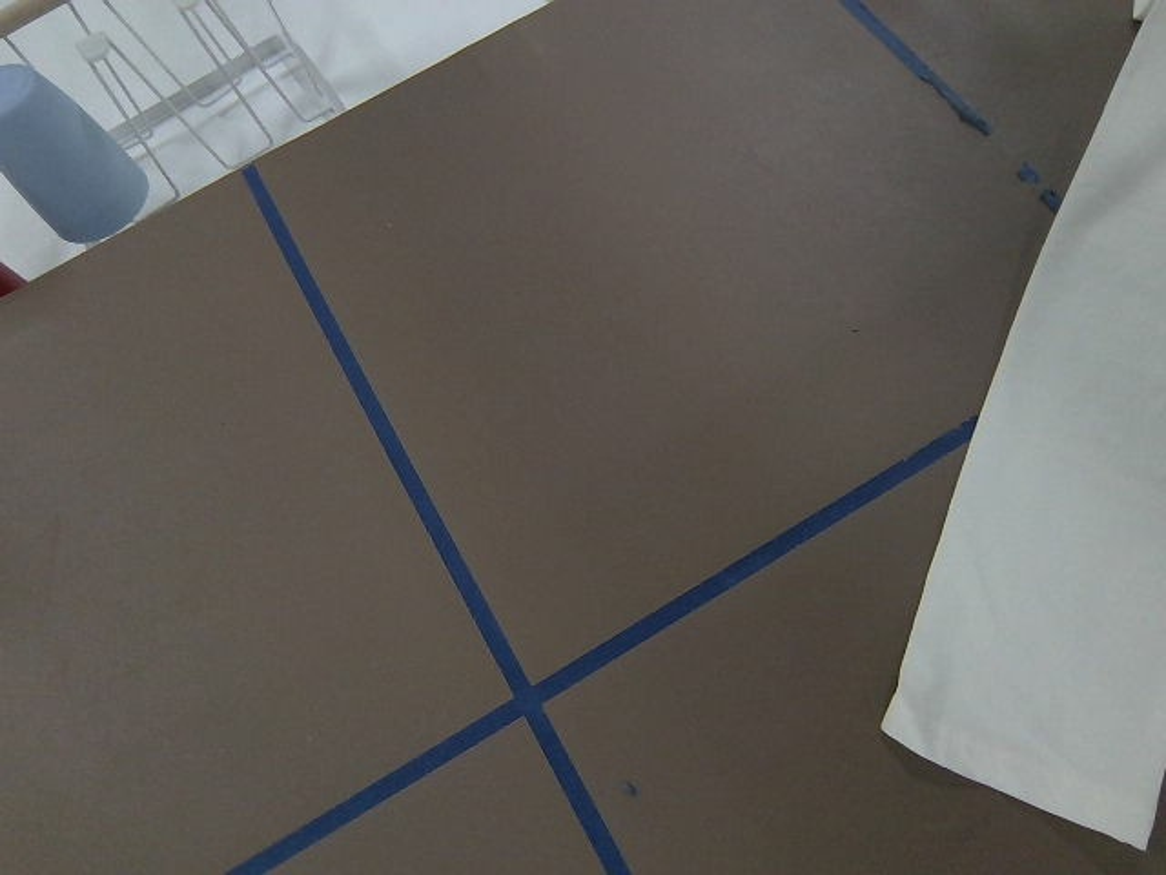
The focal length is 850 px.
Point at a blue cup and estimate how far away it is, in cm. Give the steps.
Location: (64, 148)
Edges: (19, 191), (92, 117)
Apparent span = √((92 − 19)² + (191 − 117)²) = 104 px
Physical span ≈ 7.3 cm
Depth = focal length × physical span / apparent span = 850 × 7.3 / 104 = 59.7 cm
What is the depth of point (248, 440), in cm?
49.8
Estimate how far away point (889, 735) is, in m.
0.402
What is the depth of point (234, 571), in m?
0.470
